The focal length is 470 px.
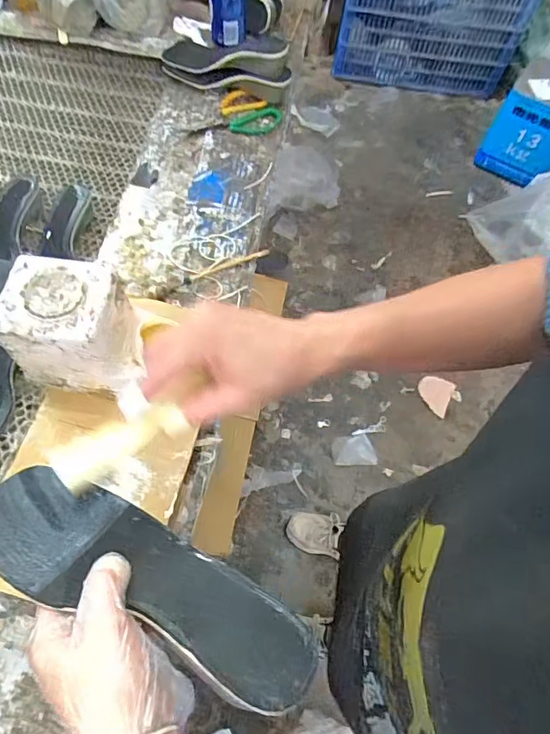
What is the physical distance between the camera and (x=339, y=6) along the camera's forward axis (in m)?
1.870

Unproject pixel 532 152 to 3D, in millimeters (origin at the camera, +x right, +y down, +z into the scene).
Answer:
(898, -740, 1815)

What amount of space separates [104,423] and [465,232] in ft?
5.410

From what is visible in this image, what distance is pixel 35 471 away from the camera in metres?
0.300

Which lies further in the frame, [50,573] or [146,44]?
[146,44]

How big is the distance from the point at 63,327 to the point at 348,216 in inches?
60.46

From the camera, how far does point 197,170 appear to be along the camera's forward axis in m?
0.848

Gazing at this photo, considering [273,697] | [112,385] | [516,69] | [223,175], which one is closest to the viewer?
[273,697]

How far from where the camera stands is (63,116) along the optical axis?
910 mm

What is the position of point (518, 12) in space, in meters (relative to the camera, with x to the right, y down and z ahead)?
(0.849, -1.233, 1.857)

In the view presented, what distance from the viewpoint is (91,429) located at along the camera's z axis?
0.544m

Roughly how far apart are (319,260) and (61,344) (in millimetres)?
1332

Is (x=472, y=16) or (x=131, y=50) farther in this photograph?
(x=472, y=16)

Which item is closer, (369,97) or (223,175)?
(223,175)

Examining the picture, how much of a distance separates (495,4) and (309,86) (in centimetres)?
71.5

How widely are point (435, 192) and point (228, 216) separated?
55.15 inches

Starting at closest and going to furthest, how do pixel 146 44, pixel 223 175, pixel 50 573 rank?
pixel 50 573
pixel 223 175
pixel 146 44

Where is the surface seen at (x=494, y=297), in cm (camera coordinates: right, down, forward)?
(15.0, -4.5, 34.5)

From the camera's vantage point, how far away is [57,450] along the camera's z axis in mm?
523

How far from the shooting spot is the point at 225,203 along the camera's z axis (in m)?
0.825

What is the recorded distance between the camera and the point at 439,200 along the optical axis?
6.353 ft

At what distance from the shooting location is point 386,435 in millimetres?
1450

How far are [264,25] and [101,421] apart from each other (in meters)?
0.876
